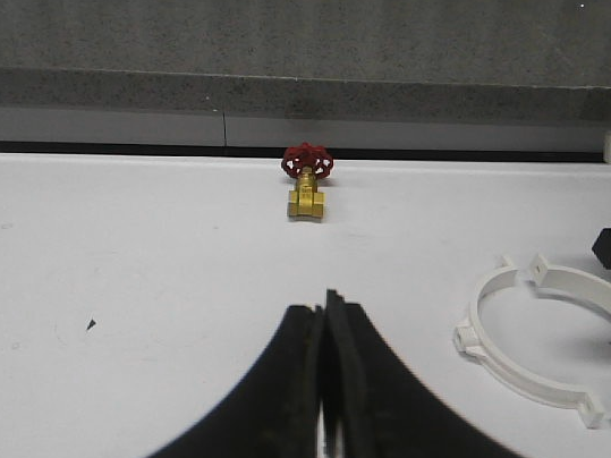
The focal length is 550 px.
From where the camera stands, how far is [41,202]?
54.1 centimetres

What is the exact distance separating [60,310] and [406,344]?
26.9cm

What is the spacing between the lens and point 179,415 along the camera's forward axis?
0.377 metres

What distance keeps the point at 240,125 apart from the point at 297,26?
14.4cm

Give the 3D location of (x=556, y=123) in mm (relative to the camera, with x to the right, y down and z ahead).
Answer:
(271, -115, 595)

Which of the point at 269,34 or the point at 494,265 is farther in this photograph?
the point at 269,34

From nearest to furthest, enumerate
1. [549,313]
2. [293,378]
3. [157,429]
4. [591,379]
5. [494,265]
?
[293,378], [157,429], [591,379], [549,313], [494,265]

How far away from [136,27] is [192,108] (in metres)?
0.137

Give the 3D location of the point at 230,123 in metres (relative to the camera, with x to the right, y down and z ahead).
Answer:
(-0.080, -0.113, 0.594)

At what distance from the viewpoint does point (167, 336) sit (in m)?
0.426

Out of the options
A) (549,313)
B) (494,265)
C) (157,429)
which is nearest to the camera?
(157,429)

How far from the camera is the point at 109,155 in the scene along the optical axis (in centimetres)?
60.5

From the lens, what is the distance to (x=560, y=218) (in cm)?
54.6

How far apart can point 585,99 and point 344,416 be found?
22.28 inches

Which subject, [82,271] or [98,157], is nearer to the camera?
[82,271]

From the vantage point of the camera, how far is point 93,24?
2.042 feet

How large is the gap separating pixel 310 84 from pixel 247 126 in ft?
0.291

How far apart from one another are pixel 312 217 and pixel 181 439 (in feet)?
1.536

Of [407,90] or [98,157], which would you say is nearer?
[407,90]

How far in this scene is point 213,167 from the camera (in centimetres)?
59.5

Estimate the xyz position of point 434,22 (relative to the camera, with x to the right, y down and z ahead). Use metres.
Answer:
(0.155, -0.248, 0.657)

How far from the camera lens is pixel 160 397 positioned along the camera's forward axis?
0.387 m

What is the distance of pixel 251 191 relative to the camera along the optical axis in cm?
56.7
